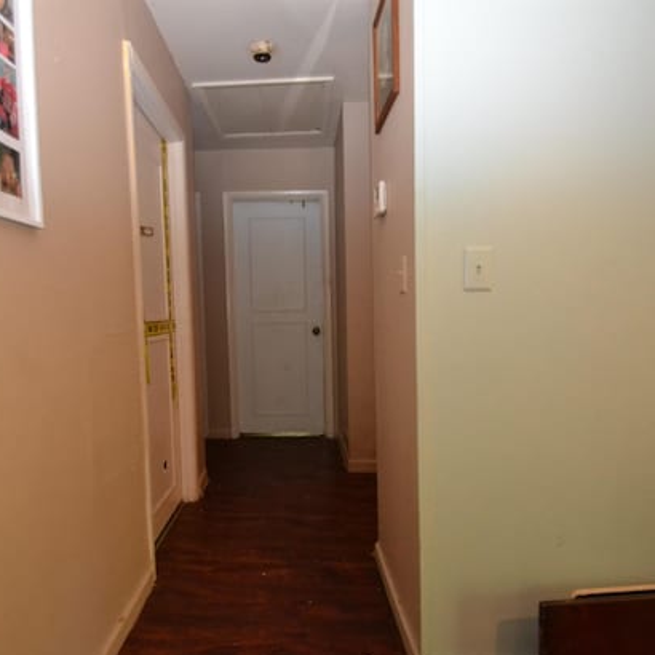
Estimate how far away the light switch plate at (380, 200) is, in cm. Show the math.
Edges: (381, 179), (380, 216)
Physical size ≈ 13.9 cm
Size in the image = √((381 - 380)² + (216 - 179)²) = 37 px
Focal length ≈ 450 px
Distance from the camera = focal length · physical size / size in the image = 450 · 13.9 / 37 = 169.1 cm
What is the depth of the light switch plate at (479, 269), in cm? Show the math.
Edges: (477, 246), (477, 291)
Physical size ≈ 12.6 cm
Size in the image = 291 - 246 = 45 px
Distance from the camera = focal length · physical size / size in the image = 450 · 12.6 / 45 = 126.0 cm
